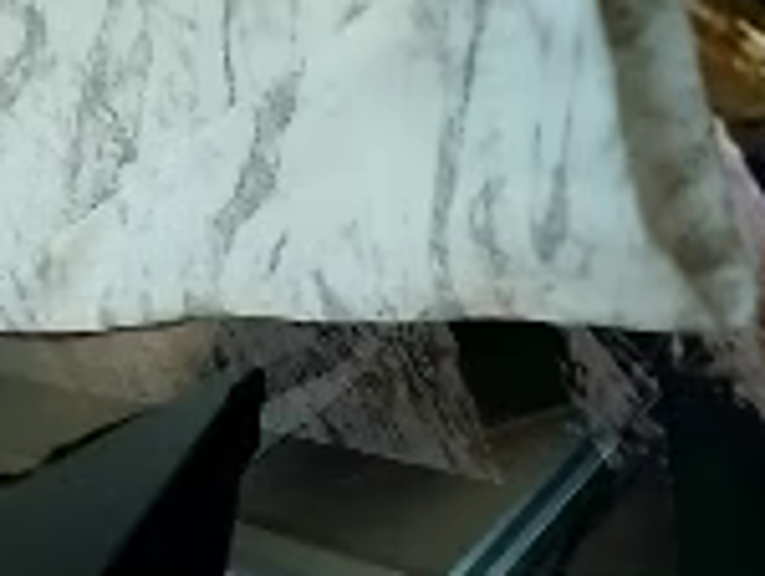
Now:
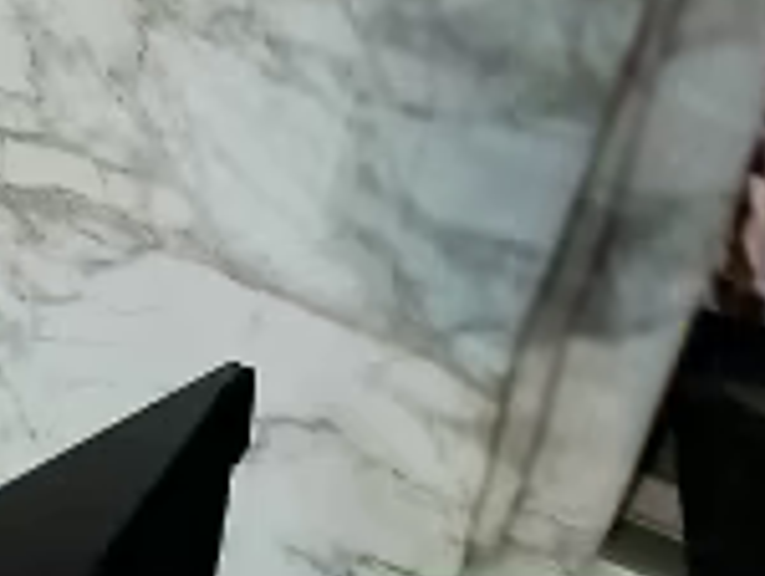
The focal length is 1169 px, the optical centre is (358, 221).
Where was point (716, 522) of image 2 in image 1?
on the gripper
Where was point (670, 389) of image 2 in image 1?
on the gripper
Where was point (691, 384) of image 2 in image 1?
on the gripper
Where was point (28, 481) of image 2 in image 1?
on the gripper
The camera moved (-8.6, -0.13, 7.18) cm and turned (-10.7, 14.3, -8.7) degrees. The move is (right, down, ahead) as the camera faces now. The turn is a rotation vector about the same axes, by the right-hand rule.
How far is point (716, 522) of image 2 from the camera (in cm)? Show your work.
Match in image 1: it moves with the camera, so can't triangulate
Depth ≈ 14.3 cm
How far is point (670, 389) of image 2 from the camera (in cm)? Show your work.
Match in image 1: it moves with the camera, so can't triangulate
Depth ≈ 16.5 cm
